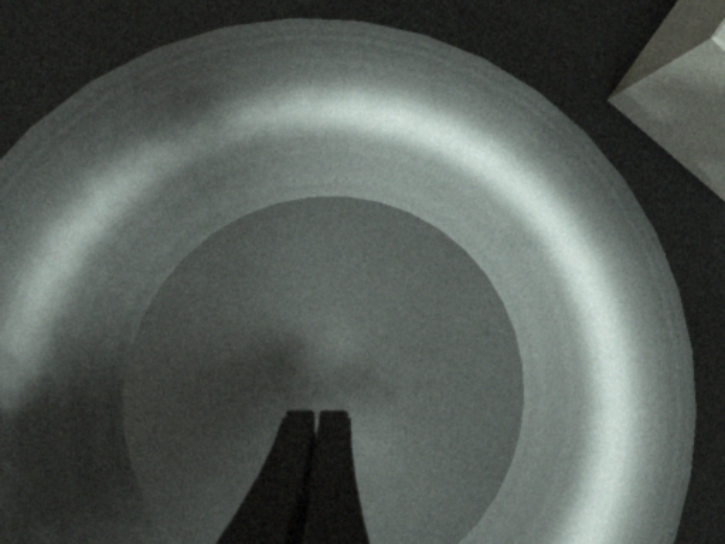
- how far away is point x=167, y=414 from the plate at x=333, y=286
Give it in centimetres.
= 6.5
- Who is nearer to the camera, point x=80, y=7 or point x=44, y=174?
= point x=44, y=174
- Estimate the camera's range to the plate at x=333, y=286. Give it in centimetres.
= 16.3
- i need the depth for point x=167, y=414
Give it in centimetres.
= 15.4
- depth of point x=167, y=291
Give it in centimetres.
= 15.5
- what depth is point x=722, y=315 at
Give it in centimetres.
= 18.9
